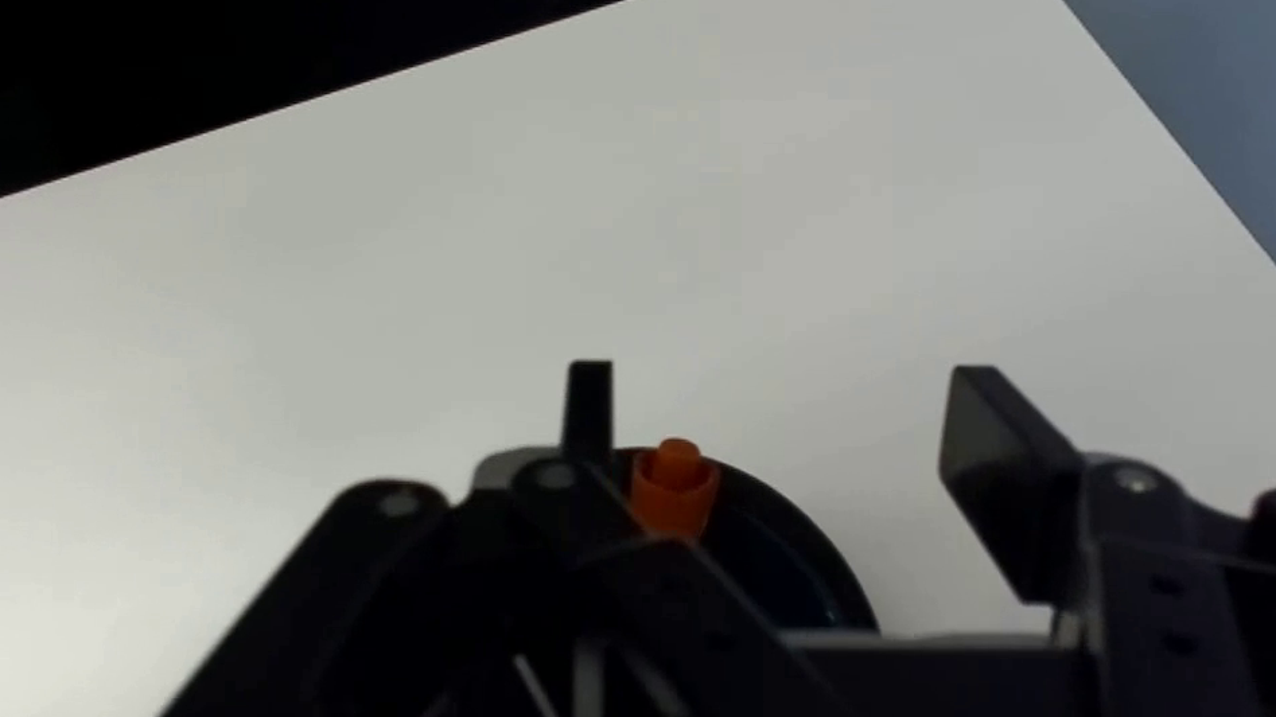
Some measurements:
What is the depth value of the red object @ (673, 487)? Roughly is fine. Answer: Around 21 cm.
